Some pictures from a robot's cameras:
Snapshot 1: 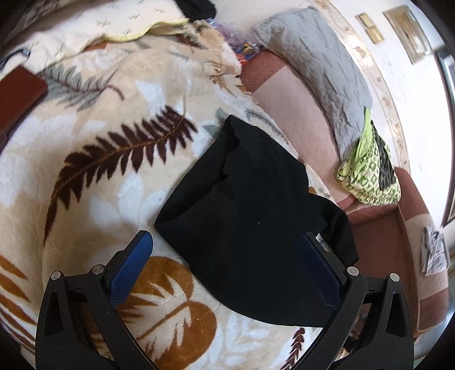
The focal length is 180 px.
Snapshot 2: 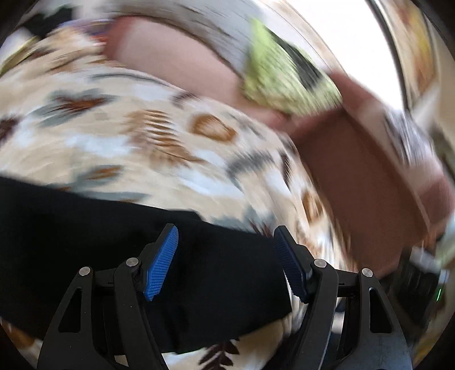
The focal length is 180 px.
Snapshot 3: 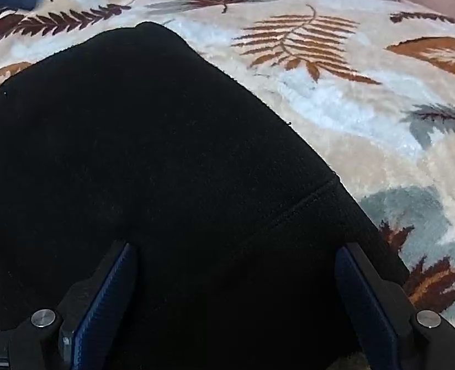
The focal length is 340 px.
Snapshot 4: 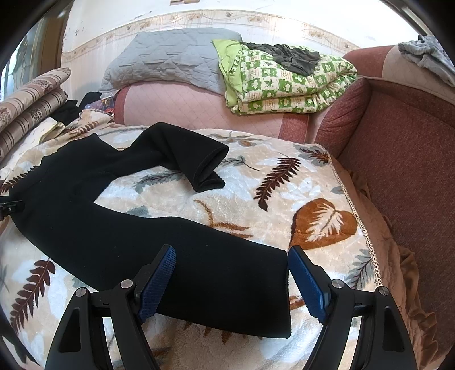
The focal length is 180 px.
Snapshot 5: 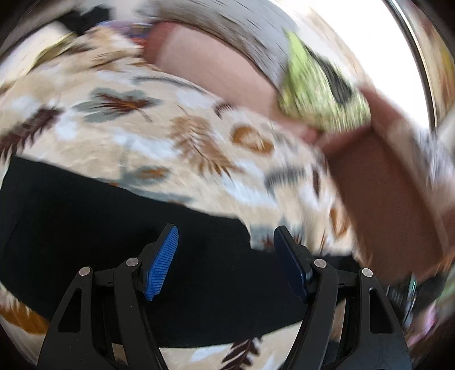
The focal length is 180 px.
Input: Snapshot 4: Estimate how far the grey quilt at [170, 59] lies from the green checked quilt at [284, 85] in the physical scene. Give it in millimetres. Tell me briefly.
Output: Around 409 millimetres, point to point.
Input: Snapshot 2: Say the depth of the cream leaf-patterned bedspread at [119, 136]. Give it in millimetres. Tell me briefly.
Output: I'd say 221 millimetres.
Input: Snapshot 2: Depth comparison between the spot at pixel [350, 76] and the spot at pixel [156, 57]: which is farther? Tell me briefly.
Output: The spot at pixel [350, 76], I'd say.
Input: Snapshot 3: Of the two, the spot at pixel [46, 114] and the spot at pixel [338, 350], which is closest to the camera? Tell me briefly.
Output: the spot at pixel [338, 350]
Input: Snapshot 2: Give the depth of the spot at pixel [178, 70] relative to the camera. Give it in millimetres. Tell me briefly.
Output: Estimated at 459 millimetres.
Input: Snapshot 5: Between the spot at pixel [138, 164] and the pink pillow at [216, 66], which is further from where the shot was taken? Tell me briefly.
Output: The pink pillow at [216, 66] sits farther back.
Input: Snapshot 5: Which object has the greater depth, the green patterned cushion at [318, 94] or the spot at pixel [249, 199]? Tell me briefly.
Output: The farther one is the green patterned cushion at [318, 94].
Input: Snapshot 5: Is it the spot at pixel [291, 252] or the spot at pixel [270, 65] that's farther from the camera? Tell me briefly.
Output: The more distant is the spot at pixel [270, 65].
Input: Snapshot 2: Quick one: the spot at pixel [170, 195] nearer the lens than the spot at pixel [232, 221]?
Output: Yes.
